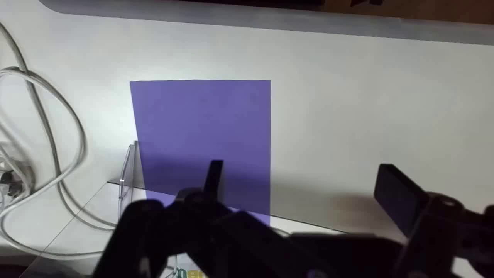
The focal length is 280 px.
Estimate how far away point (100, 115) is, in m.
0.533
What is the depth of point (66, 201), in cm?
58.9
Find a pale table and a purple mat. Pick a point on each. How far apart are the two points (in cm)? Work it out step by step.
Pale table: at (386, 96), depth ≈ 52.8 cm
Purple mat: at (204, 116), depth ≈ 53.7 cm
Offset in the image plane ≈ 34.3 cm
Depth offset = 53.7 - 52.8 = 0.9 cm
Total distance = √(offset in the image plane² + depth offset²) = √(34.3² + 0.9²) = 34.3 cm
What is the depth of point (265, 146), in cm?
55.9
